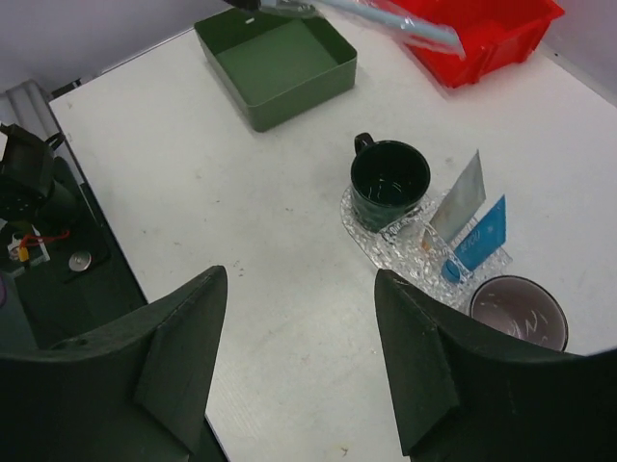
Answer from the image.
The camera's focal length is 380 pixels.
Does the photo show a dark purplish cup? Return a boolean. True
Find the white-grey toothpaste and give the pixel. (Use "unknown" if it's out of view.) <459, 197>
Give me the range from the camera to the blue toothpaste. Use centimetres. Number only. (Use "unknown" if it's out of view.) 35.2
Where along the depth axis is the spot at <605, 130>, counting from the camera in centimetres? Number only. 53.4
